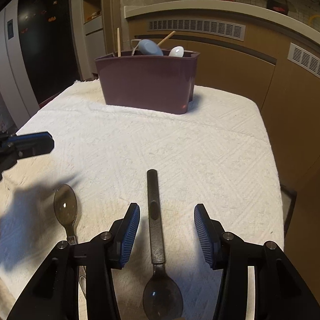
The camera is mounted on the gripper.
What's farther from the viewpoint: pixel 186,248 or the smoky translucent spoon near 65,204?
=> The smoky translucent spoon near 65,204 is the farther one.
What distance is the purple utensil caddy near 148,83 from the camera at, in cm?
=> Roughly 23.2 centimeters.
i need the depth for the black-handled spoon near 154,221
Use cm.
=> The depth is 13.8 centimeters.
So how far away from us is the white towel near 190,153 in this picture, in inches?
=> 7.8 inches from the camera.
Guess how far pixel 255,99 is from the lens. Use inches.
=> 21.1 inches from the camera.
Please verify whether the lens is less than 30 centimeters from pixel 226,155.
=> Yes.
